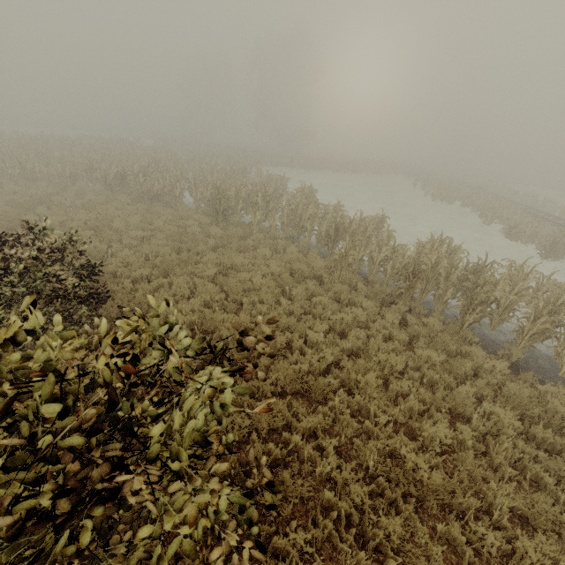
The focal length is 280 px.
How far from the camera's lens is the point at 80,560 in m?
1.95

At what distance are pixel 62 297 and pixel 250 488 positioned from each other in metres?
5.18

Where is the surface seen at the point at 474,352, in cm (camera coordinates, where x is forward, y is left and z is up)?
(712, -484, -177)

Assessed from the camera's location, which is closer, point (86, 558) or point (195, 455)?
point (86, 558)

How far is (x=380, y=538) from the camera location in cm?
372

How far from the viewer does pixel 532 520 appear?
428cm

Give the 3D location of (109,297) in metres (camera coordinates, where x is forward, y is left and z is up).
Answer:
(7.97, 4.87, -0.44)

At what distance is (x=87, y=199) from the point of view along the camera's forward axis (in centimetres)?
1534

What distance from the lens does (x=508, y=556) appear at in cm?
393

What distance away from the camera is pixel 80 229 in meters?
11.9

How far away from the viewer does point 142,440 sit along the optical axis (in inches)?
143

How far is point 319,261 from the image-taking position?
10906 mm

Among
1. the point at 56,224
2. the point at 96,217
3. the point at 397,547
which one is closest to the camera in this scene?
the point at 397,547

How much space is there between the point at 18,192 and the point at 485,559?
22.9 m

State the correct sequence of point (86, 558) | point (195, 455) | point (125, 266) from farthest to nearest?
1. point (125, 266)
2. point (195, 455)
3. point (86, 558)

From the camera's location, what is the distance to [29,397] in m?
2.80

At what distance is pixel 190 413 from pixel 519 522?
557 centimetres

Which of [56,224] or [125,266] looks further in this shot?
[56,224]

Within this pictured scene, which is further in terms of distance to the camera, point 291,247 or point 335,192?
point 335,192

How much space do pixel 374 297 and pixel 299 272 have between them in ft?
8.80
